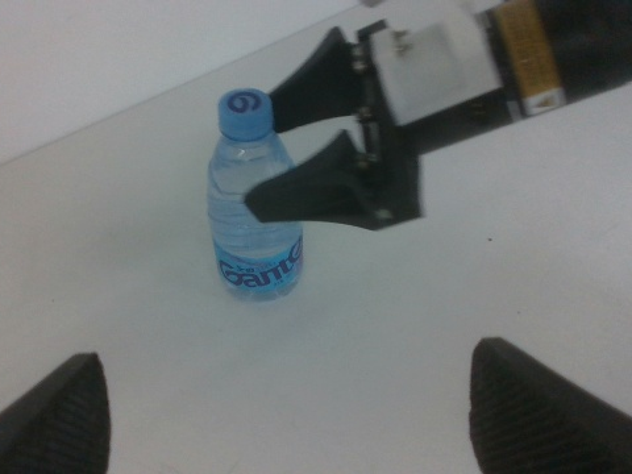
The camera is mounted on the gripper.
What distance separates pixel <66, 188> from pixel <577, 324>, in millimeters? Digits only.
431
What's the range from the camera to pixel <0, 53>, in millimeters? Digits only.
468
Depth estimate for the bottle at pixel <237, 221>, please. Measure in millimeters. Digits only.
354
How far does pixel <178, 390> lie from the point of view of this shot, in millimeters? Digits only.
394
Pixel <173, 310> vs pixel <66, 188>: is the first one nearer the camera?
yes
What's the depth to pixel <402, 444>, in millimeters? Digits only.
368
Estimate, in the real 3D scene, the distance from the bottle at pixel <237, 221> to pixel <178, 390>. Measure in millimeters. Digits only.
127
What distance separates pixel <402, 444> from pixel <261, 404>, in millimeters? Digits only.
91
